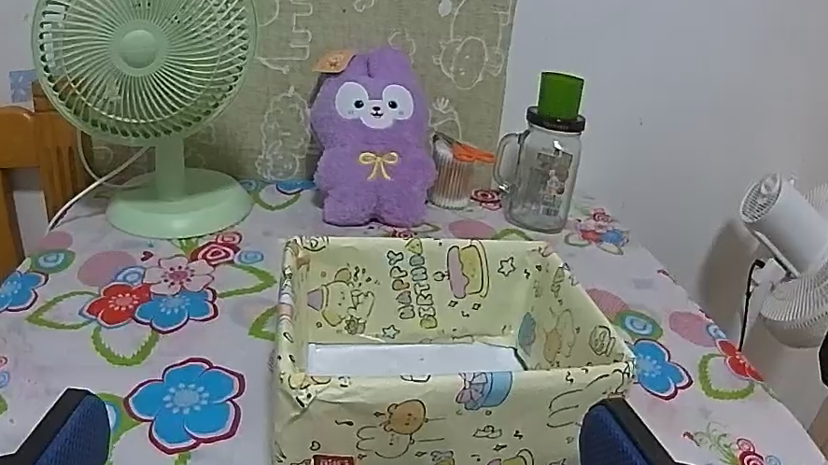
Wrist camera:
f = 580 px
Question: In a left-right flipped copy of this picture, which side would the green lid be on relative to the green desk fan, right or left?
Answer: Left.

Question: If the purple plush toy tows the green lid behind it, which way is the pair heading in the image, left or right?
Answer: Left.

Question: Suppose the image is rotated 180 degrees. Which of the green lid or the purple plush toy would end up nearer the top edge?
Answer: The purple plush toy.

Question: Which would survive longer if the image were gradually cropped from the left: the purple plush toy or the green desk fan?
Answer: The purple plush toy.

